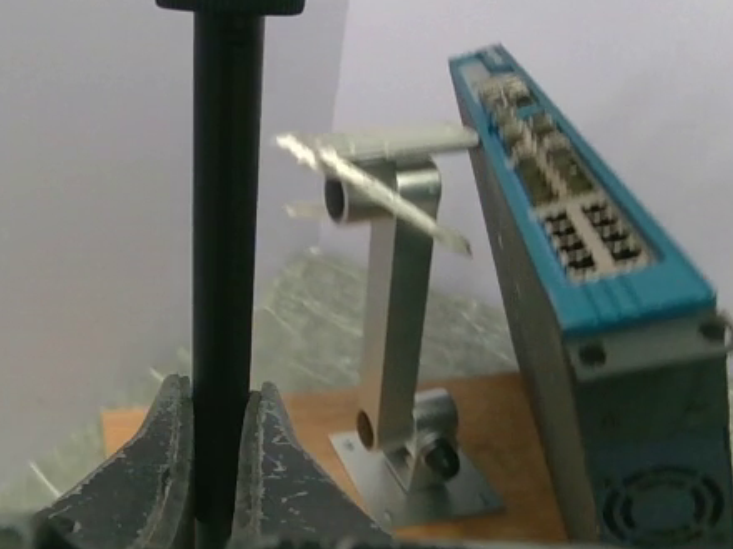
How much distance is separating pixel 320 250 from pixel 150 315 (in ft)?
1.181

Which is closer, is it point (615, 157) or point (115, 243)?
point (115, 243)

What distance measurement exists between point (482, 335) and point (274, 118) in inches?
12.38

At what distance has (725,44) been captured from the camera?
721 mm

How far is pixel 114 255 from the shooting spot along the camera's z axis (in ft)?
1.783

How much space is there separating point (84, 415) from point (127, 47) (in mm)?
285

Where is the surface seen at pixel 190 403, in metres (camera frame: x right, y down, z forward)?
(-0.030, 0.022, 0.119)

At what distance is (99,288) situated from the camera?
535mm

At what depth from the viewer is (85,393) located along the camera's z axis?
0.548 meters

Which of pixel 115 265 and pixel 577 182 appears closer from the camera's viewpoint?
pixel 577 182

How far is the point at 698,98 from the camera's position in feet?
2.439

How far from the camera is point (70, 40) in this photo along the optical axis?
1.463 feet

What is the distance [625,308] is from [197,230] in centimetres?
15.0

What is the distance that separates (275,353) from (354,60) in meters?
0.364

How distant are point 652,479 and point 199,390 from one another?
183 millimetres

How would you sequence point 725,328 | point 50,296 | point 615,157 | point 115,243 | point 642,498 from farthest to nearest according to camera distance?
point 615,157
point 115,243
point 50,296
point 642,498
point 725,328

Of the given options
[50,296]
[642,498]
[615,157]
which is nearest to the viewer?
[642,498]

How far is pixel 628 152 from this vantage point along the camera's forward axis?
78.0cm

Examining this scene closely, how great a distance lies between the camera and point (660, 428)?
236 millimetres

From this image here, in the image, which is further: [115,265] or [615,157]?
[615,157]

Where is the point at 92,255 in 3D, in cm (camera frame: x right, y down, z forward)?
(-20.5, -1.5, 51.7)

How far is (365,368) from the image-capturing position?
48.9cm

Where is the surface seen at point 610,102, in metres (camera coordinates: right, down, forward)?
(0.239, -0.171, 0.769)
